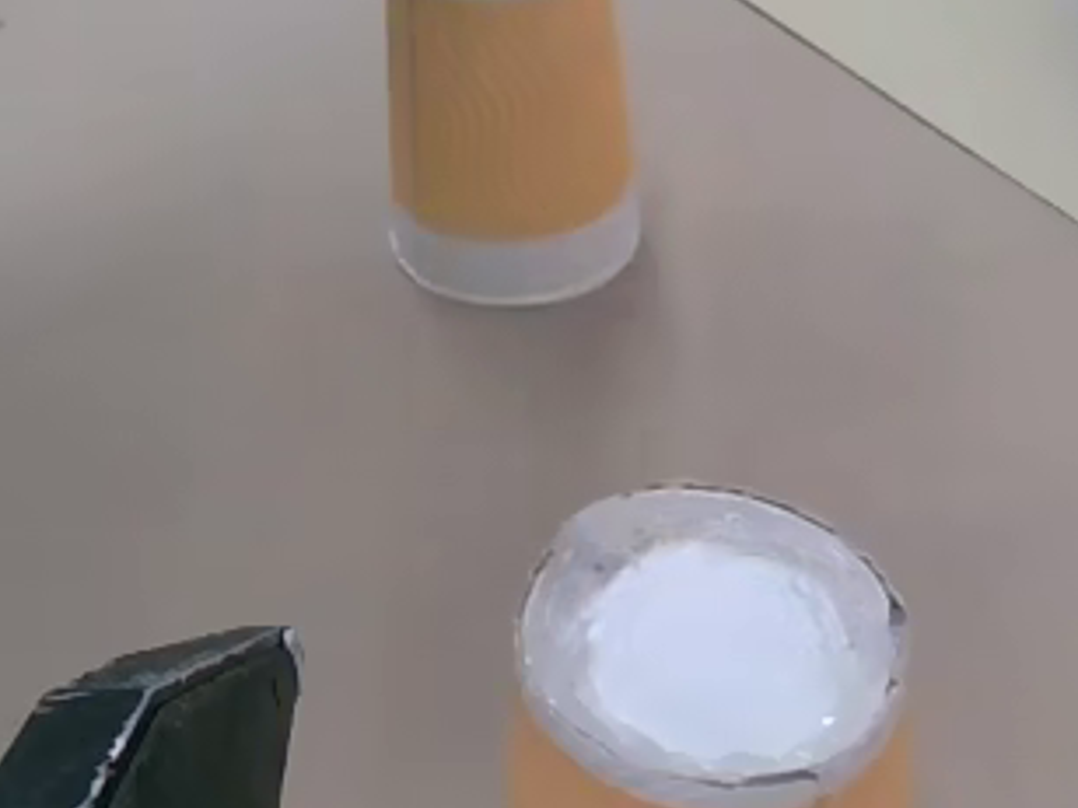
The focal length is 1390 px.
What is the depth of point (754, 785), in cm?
18.1
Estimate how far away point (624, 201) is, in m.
0.384
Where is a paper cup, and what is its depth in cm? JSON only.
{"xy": [512, 145], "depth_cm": 35.2}
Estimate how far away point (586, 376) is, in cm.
35.5
